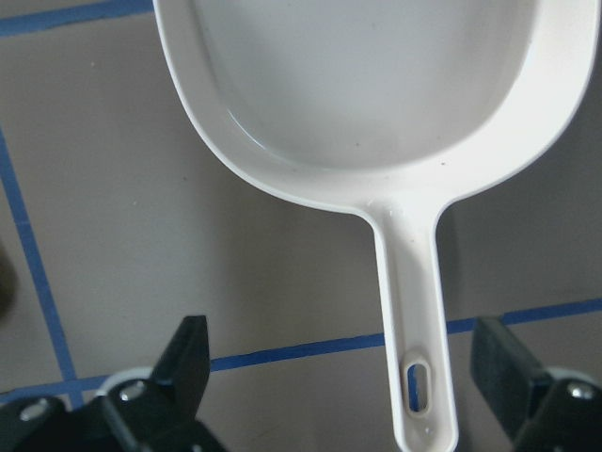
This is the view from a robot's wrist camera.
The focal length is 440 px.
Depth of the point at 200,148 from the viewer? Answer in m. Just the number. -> 0.279
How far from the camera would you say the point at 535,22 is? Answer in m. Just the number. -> 0.259
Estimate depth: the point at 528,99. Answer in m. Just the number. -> 0.261
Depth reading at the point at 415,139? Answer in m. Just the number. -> 0.279
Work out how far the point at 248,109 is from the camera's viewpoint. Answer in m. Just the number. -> 0.266
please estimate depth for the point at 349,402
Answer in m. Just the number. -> 0.312
